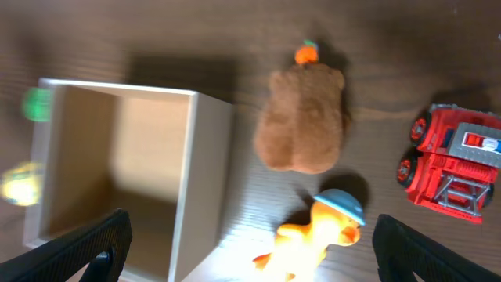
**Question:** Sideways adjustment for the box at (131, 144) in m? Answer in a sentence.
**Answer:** It's 0.171 meters left.

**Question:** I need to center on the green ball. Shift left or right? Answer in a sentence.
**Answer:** Pretty sure it's left.

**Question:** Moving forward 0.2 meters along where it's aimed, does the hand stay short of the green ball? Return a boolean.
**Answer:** True

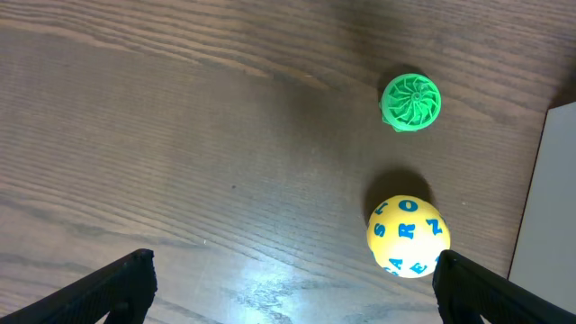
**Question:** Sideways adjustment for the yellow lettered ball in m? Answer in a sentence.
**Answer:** It's 0.089 meters right.

